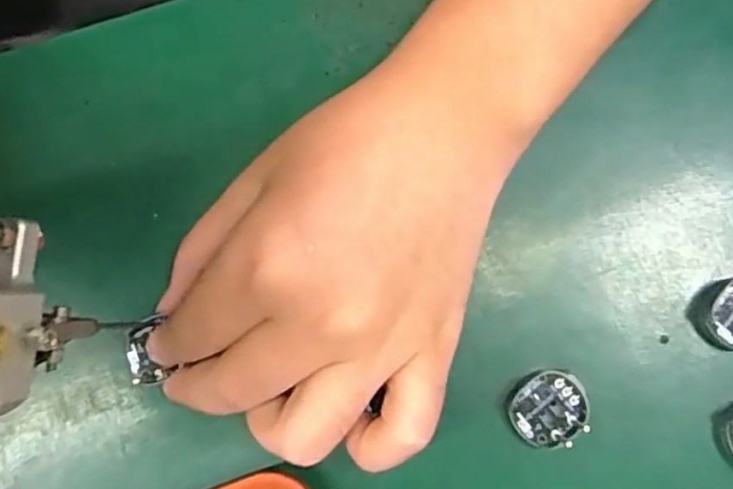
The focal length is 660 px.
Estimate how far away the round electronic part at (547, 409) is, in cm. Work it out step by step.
Opposite edges: (505, 409), (590, 409)
Physical size ~ 3.2 cm
Apparent size = 590 - 505 = 85 px
Depth = focal length * physical size / apparent size = 660 * 3.2 / 85 = 24.8 cm
